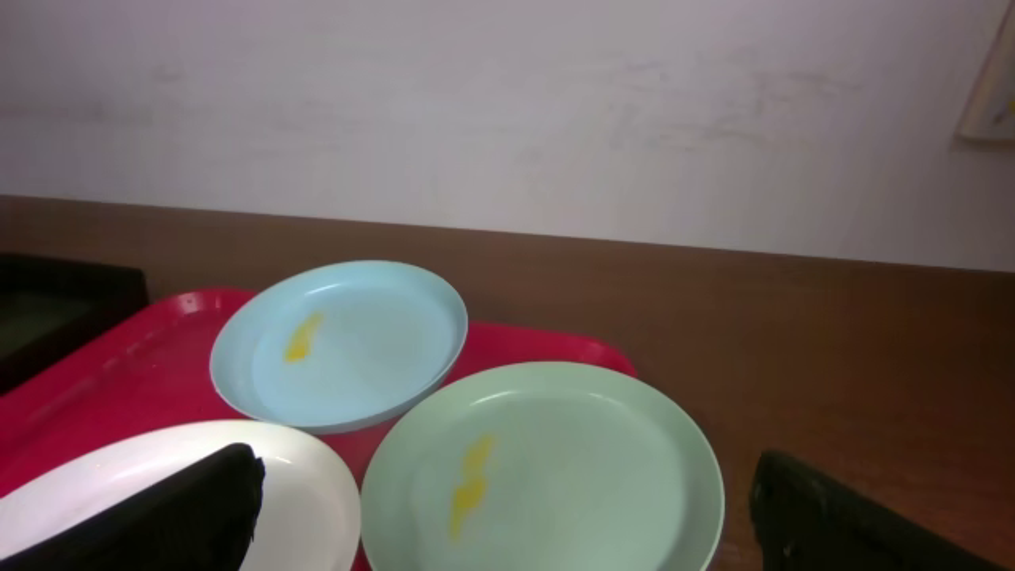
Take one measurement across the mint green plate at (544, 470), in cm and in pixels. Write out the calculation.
Real size: about 18.5 cm
Edges: (370, 467), (717, 467)
Apparent size = 717 - 370 = 347 px
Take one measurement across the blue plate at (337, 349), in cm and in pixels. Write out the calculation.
Real size: about 18.4 cm
Edges: (212, 380), (466, 316)
Apparent size = sqrt((466 - 212)^2 + (380 - 316)^2) = 262 px
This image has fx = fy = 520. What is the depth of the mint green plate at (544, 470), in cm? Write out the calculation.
Depth = focal length * real size / apparent size = 520 * 18.5 / 347 = 27.7 cm
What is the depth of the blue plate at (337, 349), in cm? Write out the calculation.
Depth = focal length * real size / apparent size = 520 * 18.4 / 262 = 36.5 cm
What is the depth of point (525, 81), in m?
0.561
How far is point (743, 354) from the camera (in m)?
0.422
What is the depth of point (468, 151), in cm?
60.7
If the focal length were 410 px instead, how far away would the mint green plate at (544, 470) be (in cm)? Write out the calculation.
Depth = focal length * real size / apparent size = 410 * 18.5 / 347 = 21.9 cm
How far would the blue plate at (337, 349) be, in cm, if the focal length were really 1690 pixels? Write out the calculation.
Depth = focal length * real size / apparent size = 1690 * 18.4 / 262 = 118.7 cm
